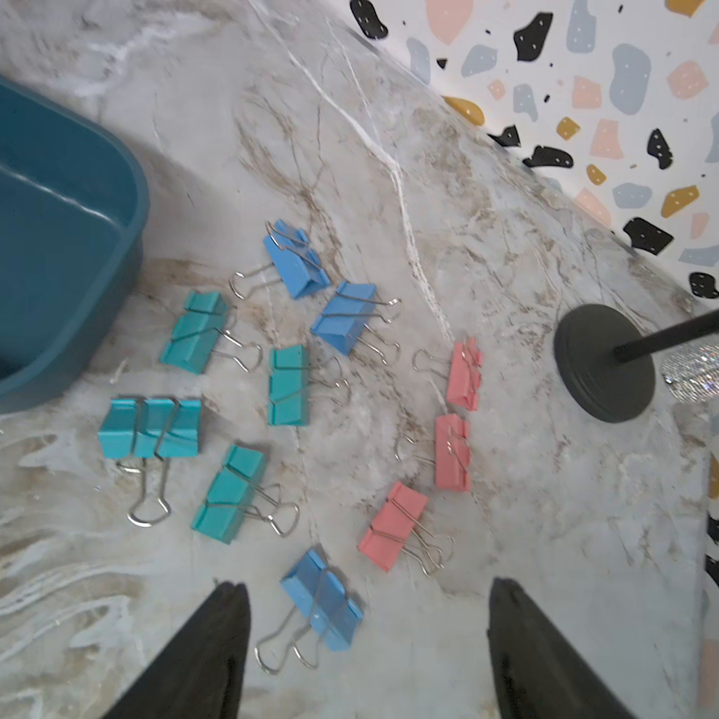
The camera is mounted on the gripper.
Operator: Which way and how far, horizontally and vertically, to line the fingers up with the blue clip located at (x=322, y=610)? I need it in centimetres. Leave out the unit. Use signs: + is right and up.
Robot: [-2.9, -13.9]
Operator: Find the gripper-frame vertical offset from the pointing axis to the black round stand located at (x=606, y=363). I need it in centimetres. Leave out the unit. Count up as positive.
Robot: -8.2
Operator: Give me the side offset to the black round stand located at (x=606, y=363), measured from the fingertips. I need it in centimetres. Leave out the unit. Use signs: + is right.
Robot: 21.7
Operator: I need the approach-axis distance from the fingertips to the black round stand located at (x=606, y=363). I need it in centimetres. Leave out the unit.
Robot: 28.4
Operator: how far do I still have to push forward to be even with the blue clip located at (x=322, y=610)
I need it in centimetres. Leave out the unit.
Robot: 9.4
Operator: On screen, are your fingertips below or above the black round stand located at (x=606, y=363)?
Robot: below
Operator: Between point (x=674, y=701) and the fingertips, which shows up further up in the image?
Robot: the fingertips
